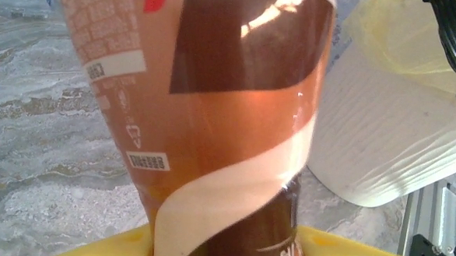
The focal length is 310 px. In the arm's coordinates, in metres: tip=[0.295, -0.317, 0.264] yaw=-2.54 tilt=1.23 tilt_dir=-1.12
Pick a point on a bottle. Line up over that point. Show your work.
Bottle: at (227, 135)
Spot straight below the gripper: (227, 242)
Offset right in the image ≈ -0.019 m
Offset up in the image ≈ -0.001 m
Image right, in the arm's axes = (cos(yaw), sin(yaw)) = (cos(-2.54), sin(-2.54)) = (-0.824, -0.566)
Image up, in the arm's axes = (-sin(yaw), cos(yaw)) = (0.566, -0.824)
Move = offset right × image right + offset up × image up = -0.019 × (-0.824, -0.566) + (-0.001) × (0.566, -0.824) = (0.015, 0.012) m
Target = tip + move = (0.295, -0.317) + (0.015, 0.012) = (0.310, -0.305) m
Length of the move = √(0.015² + 0.012²) = 0.019 m
Already lined up (within 0.02 m)? 0.019 < 0.02, so yes
